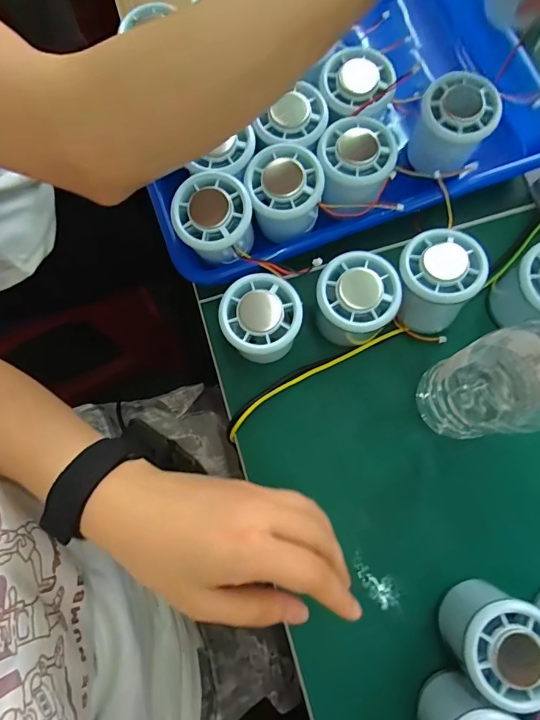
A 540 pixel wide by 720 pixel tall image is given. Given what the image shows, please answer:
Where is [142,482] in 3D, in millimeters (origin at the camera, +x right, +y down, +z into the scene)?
(-74, 71, 252)

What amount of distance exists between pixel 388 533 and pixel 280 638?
23.6 cm

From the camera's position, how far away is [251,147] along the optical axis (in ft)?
1.06

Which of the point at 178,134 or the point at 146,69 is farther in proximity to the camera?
the point at 178,134

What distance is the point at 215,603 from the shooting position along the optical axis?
0.23 meters

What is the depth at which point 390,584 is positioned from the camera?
31.4cm

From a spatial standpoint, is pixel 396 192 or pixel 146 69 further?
pixel 396 192

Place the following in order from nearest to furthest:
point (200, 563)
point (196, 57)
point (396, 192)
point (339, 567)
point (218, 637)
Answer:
point (196, 57) → point (200, 563) → point (339, 567) → point (396, 192) → point (218, 637)

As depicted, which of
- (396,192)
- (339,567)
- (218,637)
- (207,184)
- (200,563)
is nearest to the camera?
(200,563)

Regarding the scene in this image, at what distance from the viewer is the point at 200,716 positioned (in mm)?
422

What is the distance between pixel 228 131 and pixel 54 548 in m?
0.30

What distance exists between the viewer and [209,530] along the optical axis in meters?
0.23

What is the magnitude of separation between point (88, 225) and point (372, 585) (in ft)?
1.96

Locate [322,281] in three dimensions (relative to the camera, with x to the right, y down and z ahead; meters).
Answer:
(0.037, -0.054, 0.301)

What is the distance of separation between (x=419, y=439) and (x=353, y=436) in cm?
5.1

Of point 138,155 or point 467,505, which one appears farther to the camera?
point 467,505

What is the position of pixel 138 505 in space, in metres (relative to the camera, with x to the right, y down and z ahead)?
(-0.073, 0.080, 0.241)

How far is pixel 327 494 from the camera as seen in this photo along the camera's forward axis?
32.7 centimetres

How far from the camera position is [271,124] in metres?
0.32

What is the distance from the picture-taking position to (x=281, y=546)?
0.23 m

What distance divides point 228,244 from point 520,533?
0.30 meters

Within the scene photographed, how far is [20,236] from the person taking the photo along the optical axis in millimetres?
496

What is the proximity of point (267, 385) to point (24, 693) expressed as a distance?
0.23 meters
